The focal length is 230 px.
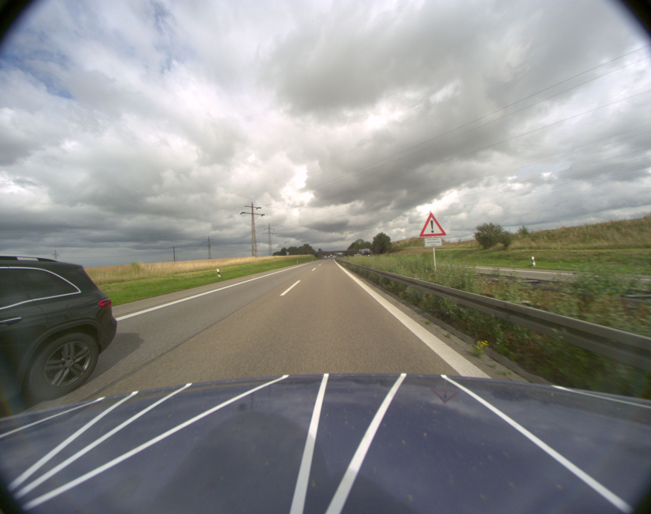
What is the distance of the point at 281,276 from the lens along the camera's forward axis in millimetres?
20976

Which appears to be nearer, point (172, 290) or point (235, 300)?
point (235, 300)

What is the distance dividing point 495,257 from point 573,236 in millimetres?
7652

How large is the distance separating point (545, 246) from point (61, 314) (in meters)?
32.7

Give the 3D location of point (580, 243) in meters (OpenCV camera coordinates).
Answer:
(25.42, -1.61, 22.88)

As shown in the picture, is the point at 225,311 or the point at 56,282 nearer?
the point at 56,282

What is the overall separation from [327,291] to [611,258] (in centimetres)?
2040

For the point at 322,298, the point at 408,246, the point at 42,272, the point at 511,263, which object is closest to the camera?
the point at 42,272

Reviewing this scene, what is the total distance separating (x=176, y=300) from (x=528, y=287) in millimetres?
12498

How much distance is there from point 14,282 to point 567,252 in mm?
29263

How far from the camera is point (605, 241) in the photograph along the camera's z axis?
20913 millimetres

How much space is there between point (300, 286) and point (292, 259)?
57.5 meters

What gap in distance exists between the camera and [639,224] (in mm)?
20124

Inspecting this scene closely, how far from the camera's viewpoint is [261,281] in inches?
653

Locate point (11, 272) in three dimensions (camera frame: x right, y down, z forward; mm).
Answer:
(-3483, 140, 2522)

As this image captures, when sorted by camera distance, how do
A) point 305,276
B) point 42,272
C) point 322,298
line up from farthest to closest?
point 305,276
point 322,298
point 42,272

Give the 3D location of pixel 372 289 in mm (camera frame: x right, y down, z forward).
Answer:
(2266, 1478, 11398)

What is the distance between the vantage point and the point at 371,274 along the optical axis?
13.1 meters

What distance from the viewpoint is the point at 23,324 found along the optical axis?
238cm

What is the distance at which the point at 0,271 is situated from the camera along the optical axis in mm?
2484

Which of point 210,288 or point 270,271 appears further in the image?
point 270,271

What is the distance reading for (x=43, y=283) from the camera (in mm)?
2709

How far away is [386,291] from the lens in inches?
411
